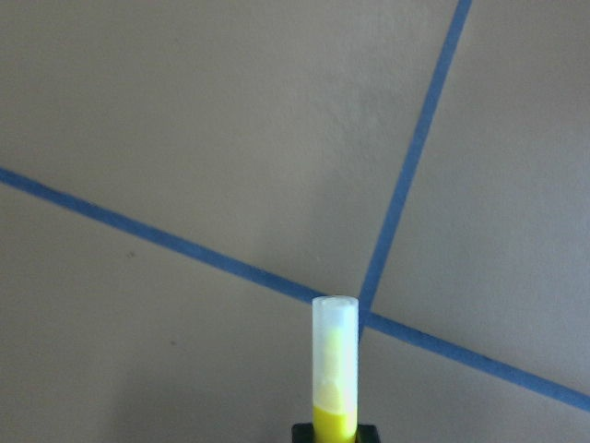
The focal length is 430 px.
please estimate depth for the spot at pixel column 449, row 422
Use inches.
The spot at pixel column 449, row 422 sits about 10.8 in away.
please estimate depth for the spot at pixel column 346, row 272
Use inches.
The spot at pixel column 346, row 272 sits about 11.5 in away.
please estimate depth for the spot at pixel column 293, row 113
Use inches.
The spot at pixel column 293, row 113 sits about 12.4 in away.
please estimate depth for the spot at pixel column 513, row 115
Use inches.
The spot at pixel column 513, row 115 sits about 12.6 in away.
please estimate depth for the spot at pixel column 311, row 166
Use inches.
The spot at pixel column 311, row 166 sits about 12.1 in away.
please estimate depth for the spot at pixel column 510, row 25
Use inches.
The spot at pixel column 510, row 25 sits about 13.2 in away.
